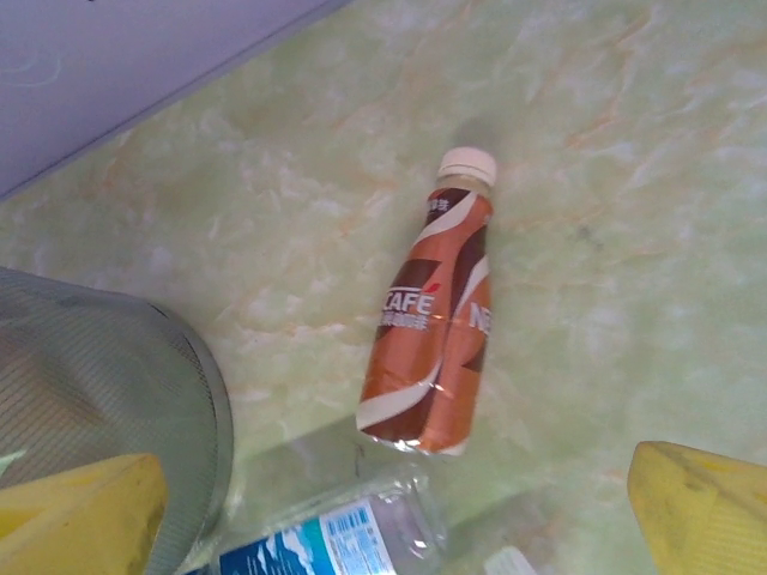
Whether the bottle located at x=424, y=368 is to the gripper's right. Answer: yes
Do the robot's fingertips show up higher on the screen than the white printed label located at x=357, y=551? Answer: yes
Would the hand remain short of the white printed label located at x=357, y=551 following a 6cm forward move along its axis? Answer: yes
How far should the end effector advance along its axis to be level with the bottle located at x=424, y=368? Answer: about 0.115m
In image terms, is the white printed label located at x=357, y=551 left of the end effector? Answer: yes
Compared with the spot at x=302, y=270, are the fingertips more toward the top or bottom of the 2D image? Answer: bottom
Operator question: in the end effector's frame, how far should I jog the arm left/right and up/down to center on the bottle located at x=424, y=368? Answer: 0.016m to the right and 0.054m down
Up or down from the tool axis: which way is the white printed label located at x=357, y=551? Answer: down
